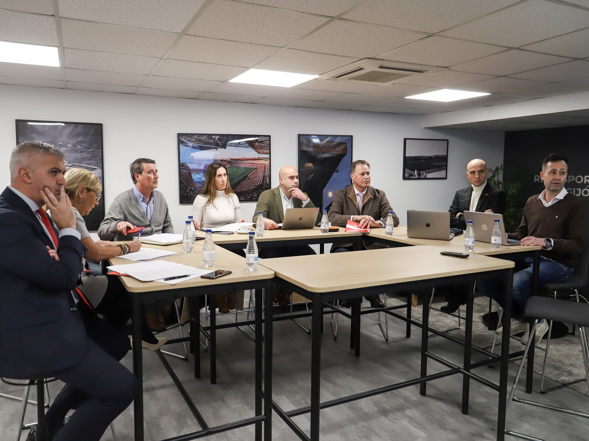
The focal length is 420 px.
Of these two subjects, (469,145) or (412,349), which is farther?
(469,145)

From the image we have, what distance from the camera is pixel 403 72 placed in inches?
145

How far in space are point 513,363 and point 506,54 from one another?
7.58 feet

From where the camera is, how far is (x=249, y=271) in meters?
2.01

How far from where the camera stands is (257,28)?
2621mm

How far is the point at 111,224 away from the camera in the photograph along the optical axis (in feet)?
10.5

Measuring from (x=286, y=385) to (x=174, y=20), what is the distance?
2.38m

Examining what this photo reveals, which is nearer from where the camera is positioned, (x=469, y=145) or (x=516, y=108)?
(x=516, y=108)

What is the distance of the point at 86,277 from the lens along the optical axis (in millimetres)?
2221

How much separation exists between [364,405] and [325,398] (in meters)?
0.24

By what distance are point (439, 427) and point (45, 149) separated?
92.6 inches

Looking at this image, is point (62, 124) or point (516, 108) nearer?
point (62, 124)

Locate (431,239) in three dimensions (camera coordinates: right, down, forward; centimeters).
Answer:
(110, 15, 341)

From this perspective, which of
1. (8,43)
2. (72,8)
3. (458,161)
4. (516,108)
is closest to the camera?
(72,8)

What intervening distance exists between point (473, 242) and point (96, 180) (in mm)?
2433

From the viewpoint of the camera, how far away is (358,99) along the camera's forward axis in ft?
16.8

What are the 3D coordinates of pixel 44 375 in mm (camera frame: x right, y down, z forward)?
(-900, 560, 1521)

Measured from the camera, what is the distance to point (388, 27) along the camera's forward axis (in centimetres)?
258

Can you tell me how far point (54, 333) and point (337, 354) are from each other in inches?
90.2

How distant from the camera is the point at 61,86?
4.30 metres

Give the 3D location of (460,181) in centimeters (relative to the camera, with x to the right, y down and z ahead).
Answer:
(278, -65, 712)

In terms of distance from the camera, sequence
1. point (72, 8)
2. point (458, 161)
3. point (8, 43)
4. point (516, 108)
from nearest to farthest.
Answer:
point (72, 8)
point (8, 43)
point (516, 108)
point (458, 161)

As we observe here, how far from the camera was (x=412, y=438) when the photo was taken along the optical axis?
7.28 feet
